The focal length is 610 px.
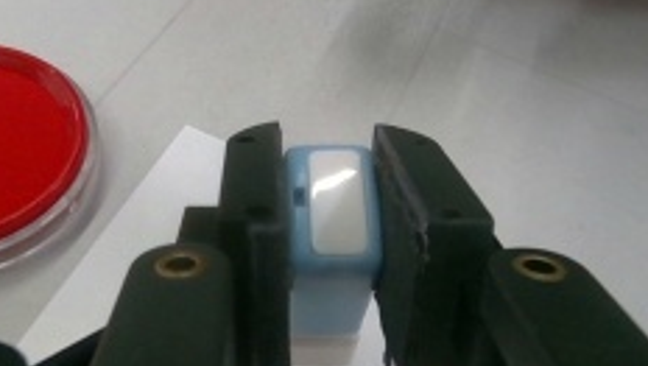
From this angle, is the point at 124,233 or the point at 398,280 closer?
the point at 398,280

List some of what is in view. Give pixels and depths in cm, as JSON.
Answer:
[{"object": "small stamp", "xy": [330, 213], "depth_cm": 10.2}]

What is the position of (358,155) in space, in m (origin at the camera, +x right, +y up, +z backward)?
(0.006, 0.005, -0.108)

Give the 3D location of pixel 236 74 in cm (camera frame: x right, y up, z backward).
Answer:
(-3.3, 4.0, -22.5)

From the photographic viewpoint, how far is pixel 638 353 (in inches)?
2.53

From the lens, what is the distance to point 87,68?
214mm

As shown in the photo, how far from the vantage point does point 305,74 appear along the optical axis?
231 millimetres

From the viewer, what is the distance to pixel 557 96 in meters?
0.248

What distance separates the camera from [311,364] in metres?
0.128

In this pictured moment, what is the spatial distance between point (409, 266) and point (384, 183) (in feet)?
0.063

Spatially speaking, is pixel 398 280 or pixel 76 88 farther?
pixel 76 88

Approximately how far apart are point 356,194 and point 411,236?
0.020 m

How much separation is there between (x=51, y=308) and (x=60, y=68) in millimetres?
93

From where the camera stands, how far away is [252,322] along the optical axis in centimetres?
8.6

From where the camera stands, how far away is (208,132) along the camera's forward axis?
0.207m

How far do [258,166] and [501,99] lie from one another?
165mm

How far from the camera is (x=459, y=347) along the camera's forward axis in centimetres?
8.9

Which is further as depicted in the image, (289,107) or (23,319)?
(289,107)
